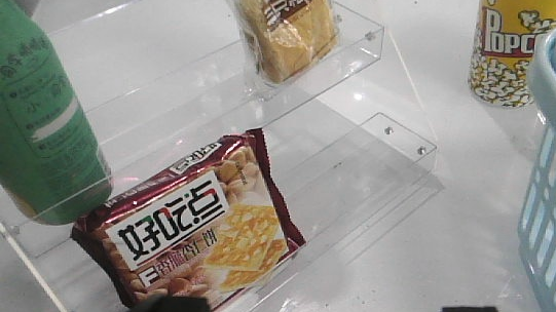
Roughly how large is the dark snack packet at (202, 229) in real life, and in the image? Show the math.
Physical size ≈ 13.7 cm
Edges: (111, 277), (278, 191)
Size in pixels = sqrt((278 - 111)^2 + (277 - 191)^2) = 188 px
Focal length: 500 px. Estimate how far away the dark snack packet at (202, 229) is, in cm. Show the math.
Depth = focal length * physical size / size in pixels = 500 * 13.7 / 188 = 36.4 cm
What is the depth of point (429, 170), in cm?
52.2
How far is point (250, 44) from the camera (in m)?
0.417
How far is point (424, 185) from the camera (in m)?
0.510
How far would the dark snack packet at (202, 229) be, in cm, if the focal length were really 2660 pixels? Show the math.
Depth = focal length * physical size / size in pixels = 2660 * 13.7 / 188 = 193.8 cm
